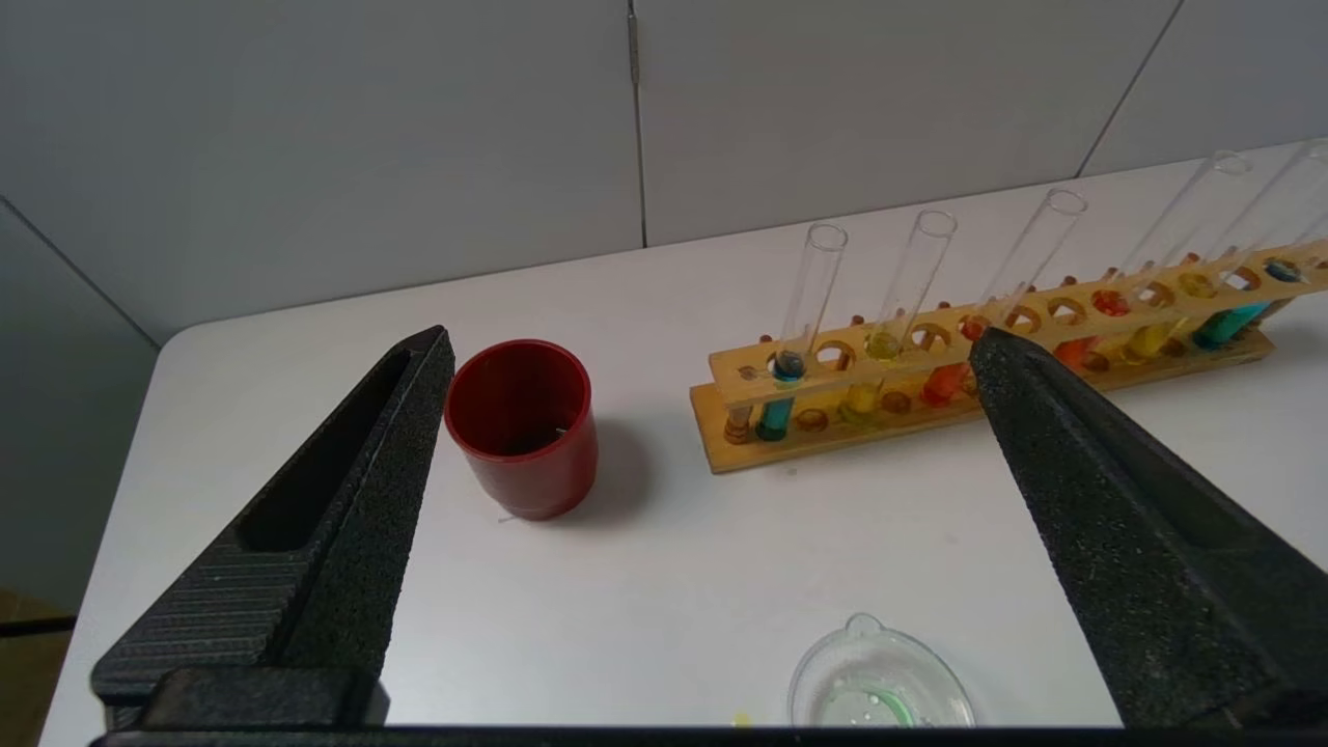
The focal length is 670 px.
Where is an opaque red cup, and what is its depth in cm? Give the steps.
Position in the image: (519, 418)
Edge pixels: (485, 349), (578, 502)
Span in the image = sqrt((578 - 485)**2 + (502 - 349)**2) = 179 px
Physical span ~ 11.0 cm
Depth = focal length * physical span / span in the image = 670 * 11.0 / 179 = 41.2 cm
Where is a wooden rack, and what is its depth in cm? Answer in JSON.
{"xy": [1058, 312], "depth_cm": 42.0}
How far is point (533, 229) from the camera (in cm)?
53.0
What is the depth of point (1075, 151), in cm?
58.8
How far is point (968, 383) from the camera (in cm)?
45.9
